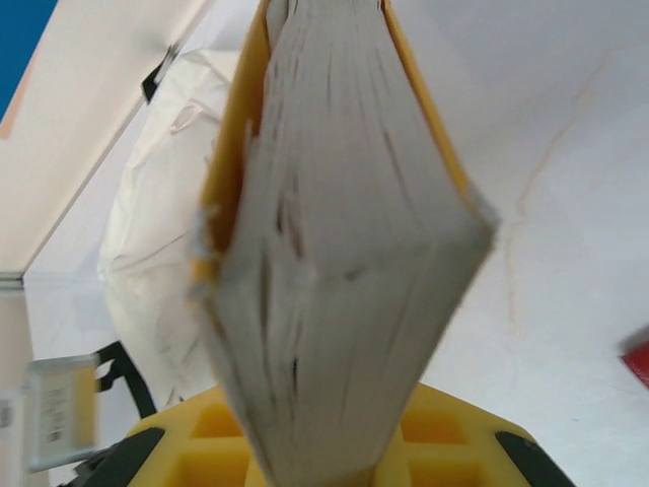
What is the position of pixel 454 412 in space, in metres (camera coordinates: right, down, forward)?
(0.023, 0.030, 0.070)

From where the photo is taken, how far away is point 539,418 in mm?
249

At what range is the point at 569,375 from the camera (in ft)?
0.79

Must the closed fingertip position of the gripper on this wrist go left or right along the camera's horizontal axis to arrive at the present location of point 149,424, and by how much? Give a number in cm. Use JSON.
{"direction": "left", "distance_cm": 3.0}

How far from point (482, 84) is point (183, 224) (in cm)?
29.0

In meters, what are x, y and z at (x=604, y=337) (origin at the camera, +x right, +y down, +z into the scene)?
(0.166, 0.055, 0.232)

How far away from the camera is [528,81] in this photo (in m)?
0.27

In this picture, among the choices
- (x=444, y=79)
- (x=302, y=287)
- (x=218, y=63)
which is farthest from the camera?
(x=218, y=63)

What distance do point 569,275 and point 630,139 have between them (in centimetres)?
8.7

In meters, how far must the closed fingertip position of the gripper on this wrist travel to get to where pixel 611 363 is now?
0.22

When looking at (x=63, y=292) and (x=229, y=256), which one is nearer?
(x=229, y=256)

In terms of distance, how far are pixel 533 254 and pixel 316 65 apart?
0.797 feet

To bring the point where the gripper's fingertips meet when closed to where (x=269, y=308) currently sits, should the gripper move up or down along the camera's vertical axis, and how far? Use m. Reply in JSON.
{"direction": "up", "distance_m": 0.026}

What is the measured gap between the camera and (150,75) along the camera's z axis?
0.55 meters

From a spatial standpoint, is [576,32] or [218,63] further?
[218,63]

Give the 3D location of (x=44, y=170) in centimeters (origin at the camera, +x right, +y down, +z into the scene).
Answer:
(-45.7, -11.9, 64.7)

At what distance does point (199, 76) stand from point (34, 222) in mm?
544

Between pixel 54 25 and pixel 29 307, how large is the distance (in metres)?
0.56

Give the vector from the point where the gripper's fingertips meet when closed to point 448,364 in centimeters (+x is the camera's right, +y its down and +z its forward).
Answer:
(8.9, 5.3, 19.1)

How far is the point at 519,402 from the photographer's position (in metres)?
0.26

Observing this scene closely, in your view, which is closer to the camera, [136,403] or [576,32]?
[576,32]

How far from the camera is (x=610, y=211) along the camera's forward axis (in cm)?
23.5

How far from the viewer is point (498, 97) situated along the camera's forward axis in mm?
279

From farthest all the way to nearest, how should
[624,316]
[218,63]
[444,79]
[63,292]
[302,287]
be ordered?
[63,292], [218,63], [444,79], [624,316], [302,287]

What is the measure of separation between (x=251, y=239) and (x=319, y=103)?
0.077 ft

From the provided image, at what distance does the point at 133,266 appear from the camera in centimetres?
45.8

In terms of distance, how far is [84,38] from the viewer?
500 millimetres
